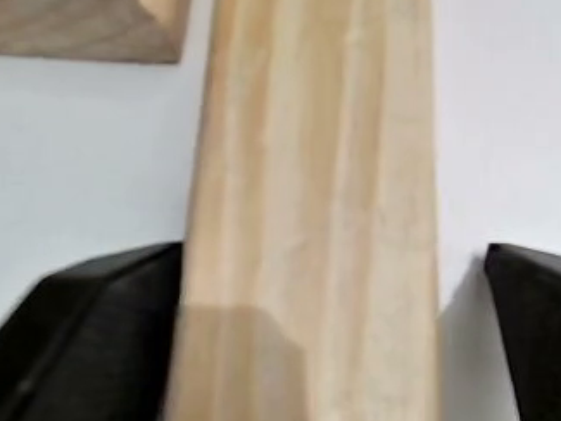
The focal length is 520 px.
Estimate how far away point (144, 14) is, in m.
0.095
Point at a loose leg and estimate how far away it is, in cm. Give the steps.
Position in the image: (311, 149)
Opposite edges: (189, 215), (435, 215)
Size in pixels = 435 − 189 = 246 px
Physical size ≈ 3.7 cm
Distance from the camera = focal length × physical size ÷ size in pixels = 520 × 3.7 ÷ 246 = 7.8 cm
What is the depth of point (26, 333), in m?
0.064
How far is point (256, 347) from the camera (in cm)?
7.3
